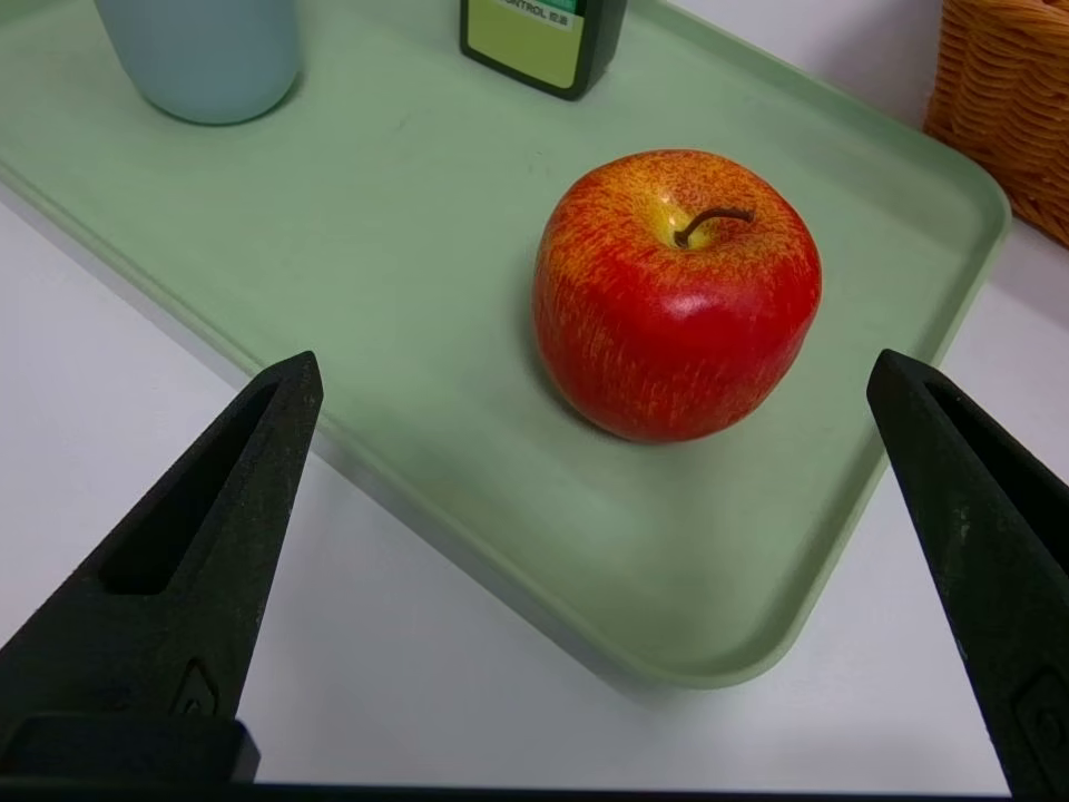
[request] Find the real distance, not the image one, between the red apple @ (x=677, y=294) and the black pump bottle @ (x=542, y=42).
A: 10.5 centimeters B: 17.5 centimeters
[reply] B
[request] Can I get the width of the red apple?
A: 7.2 centimeters B: 4.9 centimeters
[reply] A
[request] which of the black pump bottle and the red apple does the camera see from farther away
A: the black pump bottle B: the red apple
[reply] A
